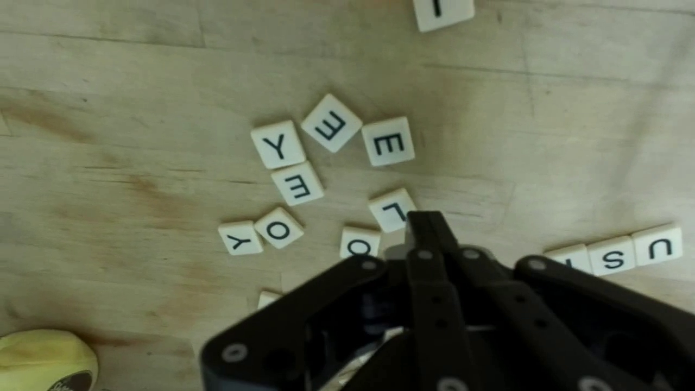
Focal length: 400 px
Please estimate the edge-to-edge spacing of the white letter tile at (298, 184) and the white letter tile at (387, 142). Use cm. 2.6
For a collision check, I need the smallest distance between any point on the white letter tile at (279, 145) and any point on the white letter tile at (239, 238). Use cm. 3.5
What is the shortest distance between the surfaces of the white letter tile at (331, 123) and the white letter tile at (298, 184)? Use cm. 1.2
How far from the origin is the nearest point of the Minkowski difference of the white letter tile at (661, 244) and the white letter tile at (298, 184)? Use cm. 14.1
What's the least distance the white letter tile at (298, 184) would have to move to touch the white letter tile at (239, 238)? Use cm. 2.4
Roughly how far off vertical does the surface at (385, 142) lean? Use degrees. 89
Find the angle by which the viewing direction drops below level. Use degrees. 55
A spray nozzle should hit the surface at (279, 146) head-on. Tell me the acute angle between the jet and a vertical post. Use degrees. 2
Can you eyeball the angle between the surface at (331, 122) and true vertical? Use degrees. 89
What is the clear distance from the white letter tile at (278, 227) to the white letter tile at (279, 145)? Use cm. 2.3
